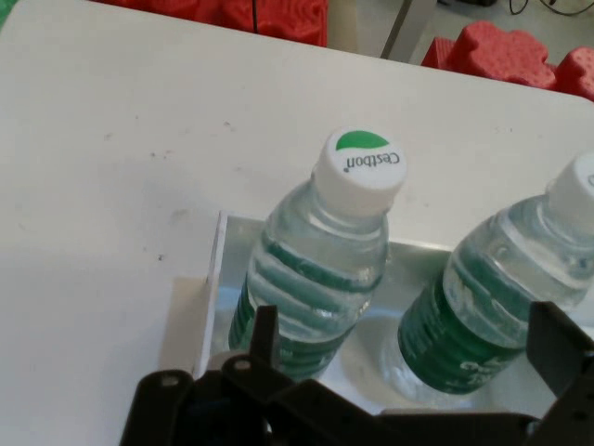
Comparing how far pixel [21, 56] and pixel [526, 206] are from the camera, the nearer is pixel [526, 206].
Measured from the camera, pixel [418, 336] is 315 millimeters away.
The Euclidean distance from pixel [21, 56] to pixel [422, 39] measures 1360 millimeters.
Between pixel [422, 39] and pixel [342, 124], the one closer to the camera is pixel [342, 124].
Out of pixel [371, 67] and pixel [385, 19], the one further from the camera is pixel [385, 19].
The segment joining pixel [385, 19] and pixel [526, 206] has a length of 1471 millimeters.
